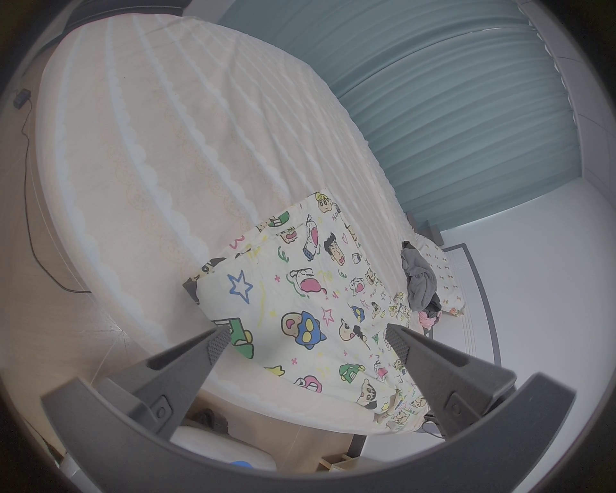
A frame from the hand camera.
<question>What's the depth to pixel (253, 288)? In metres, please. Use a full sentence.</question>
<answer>Pixel (253, 288) is at a depth of 0.147 m.</answer>
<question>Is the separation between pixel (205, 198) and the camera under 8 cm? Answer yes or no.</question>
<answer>no</answer>
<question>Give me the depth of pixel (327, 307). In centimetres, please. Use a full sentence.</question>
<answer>The camera is separated from pixel (327, 307) by 21.3 cm.</answer>
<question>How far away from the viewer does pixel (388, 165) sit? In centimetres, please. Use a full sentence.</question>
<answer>Looking through the camera, pixel (388, 165) is about 134.2 cm away.</answer>
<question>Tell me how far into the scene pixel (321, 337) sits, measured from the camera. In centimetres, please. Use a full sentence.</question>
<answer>In this image, the depth of pixel (321, 337) is roughly 18.6 cm.</answer>
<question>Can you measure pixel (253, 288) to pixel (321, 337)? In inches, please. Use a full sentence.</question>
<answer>The distance of pixel (253, 288) from pixel (321, 337) is about 4.1 in.</answer>
